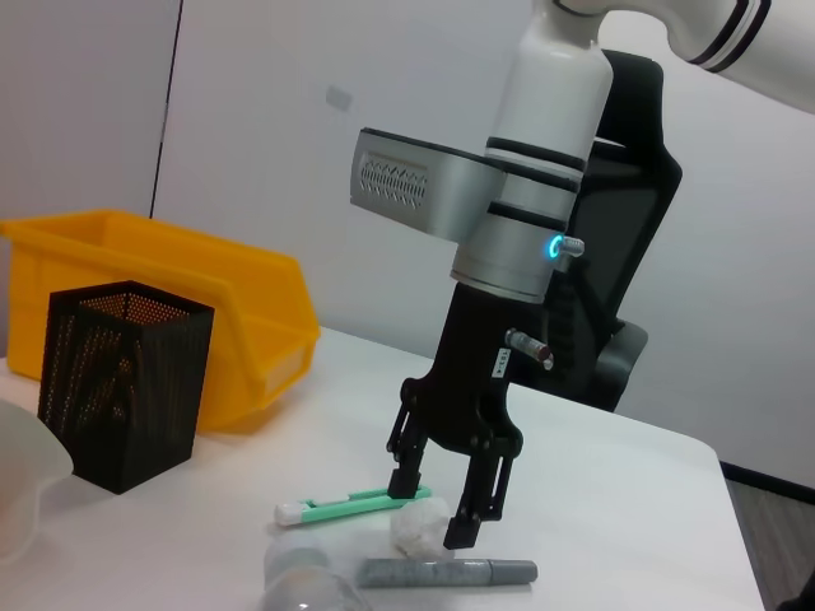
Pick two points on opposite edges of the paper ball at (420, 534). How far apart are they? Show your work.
Real size: about 3.6 cm
Opposite edges: (420, 499), (420, 558)
Apparent size = 558 - 499 = 59 px
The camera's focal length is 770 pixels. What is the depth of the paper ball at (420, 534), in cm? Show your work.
Depth = focal length * real size / apparent size = 770 * 3.6 / 59 = 47.0 cm
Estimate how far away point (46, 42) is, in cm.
66.7
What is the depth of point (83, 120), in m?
0.74
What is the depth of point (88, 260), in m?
0.55
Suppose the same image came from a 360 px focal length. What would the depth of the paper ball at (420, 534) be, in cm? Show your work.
Depth = focal length * real size / apparent size = 360 * 3.6 / 59 = 22.0 cm
